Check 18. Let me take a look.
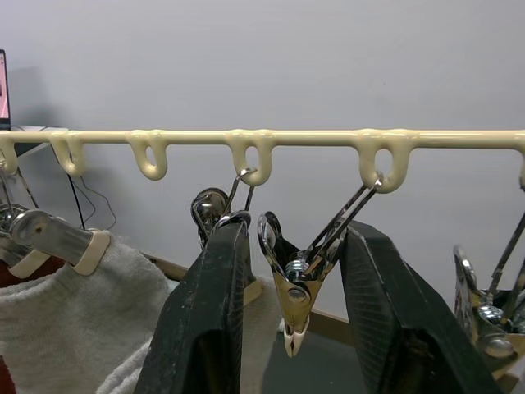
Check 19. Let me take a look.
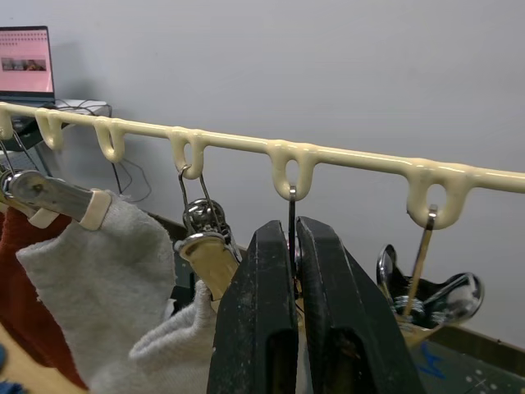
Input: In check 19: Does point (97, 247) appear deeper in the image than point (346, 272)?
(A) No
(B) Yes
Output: (B)
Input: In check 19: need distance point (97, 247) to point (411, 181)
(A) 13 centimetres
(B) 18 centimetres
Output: (B)
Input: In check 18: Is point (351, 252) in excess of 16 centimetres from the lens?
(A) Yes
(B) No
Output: (B)
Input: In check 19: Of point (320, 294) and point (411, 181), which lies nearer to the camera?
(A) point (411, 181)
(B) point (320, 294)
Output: (B)
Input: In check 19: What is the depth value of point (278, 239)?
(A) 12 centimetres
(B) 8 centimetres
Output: (B)
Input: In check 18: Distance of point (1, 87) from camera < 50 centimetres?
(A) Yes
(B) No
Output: (B)
